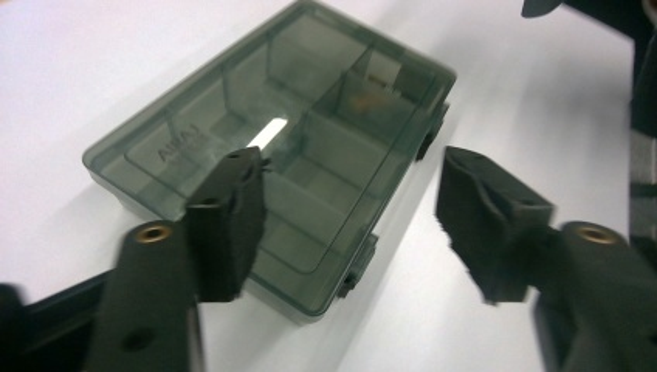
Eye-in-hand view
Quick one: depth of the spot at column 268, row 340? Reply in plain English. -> From the viewpoint of this photo, the spot at column 268, row 340 is 172 mm away.
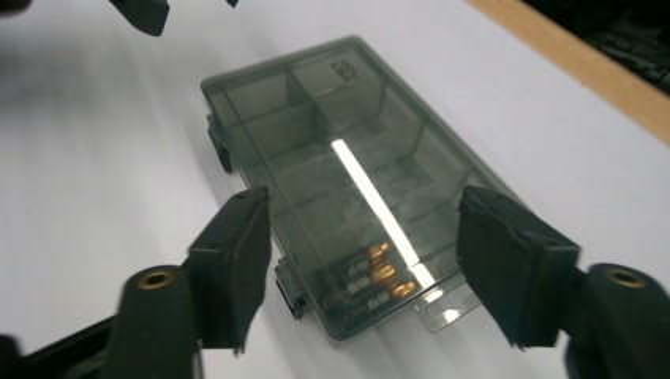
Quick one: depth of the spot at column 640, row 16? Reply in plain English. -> From the viewpoint of this photo, the spot at column 640, row 16 is 1545 mm away.
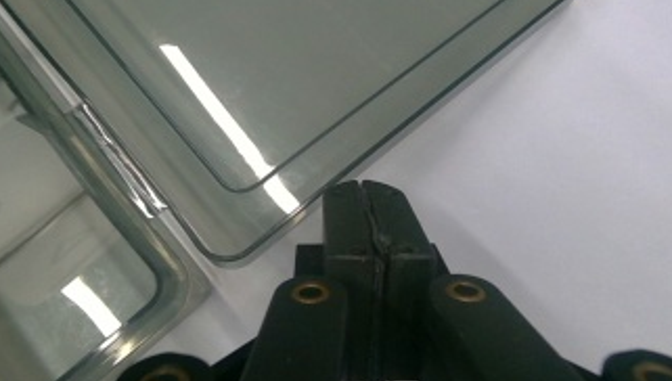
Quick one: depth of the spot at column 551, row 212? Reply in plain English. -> From the viewpoint of this photo, the spot at column 551, row 212 is 129 mm away.
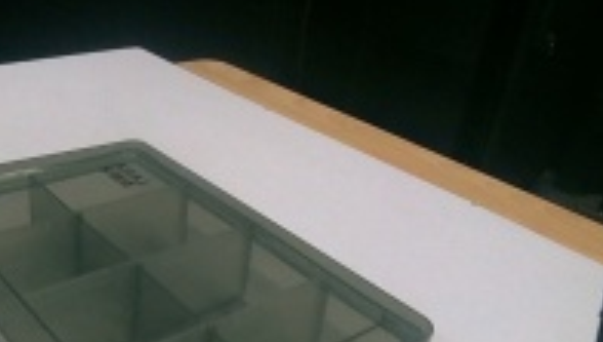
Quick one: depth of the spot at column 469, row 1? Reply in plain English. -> From the viewpoint of this photo, the spot at column 469, row 1 is 1518 mm away.
